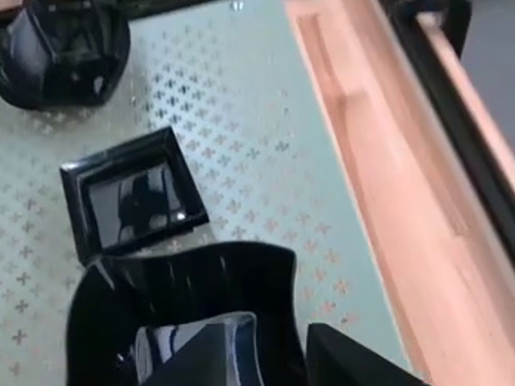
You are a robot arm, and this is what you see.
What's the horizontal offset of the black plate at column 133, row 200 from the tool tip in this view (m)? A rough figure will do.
It comes to 0.06 meters left.

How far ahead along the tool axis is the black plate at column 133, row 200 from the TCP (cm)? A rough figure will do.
Around 13 centimeters to go.

